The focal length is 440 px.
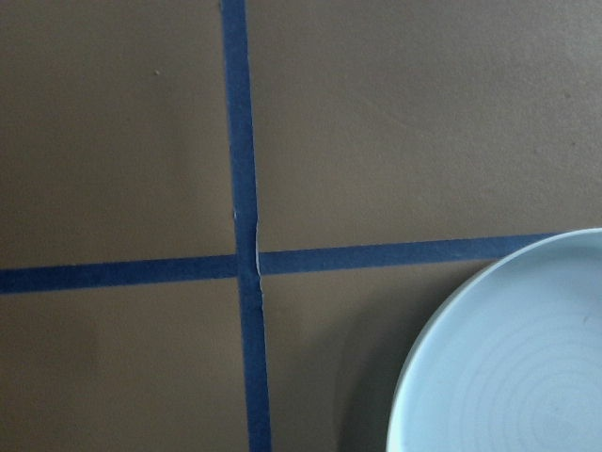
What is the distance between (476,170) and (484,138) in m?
0.015

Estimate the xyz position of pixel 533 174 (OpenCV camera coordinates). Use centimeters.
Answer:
(10.7, -2.7, 20.2)

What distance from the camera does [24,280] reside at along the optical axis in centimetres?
18.0

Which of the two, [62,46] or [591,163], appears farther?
[591,163]

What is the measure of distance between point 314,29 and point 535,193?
12.3 cm

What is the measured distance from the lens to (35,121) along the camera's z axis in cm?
17.5

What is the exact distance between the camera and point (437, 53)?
0.630 feet

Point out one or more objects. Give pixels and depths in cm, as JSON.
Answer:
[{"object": "outer bluish plate", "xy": [508, 368], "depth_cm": 20.4}]

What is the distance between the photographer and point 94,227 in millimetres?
182

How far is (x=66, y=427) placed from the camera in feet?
0.614

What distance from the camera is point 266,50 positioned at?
7.22 inches

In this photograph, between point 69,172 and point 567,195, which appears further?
point 567,195

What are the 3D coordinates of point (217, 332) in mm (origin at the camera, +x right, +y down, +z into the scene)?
(-36, 43, 191)

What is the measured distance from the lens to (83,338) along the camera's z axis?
18.5 centimetres

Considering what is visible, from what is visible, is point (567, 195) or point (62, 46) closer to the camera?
point (62, 46)

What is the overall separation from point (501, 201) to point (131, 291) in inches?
6.60

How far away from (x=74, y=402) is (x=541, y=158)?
0.231 metres

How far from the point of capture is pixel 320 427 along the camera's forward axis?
20.1 cm
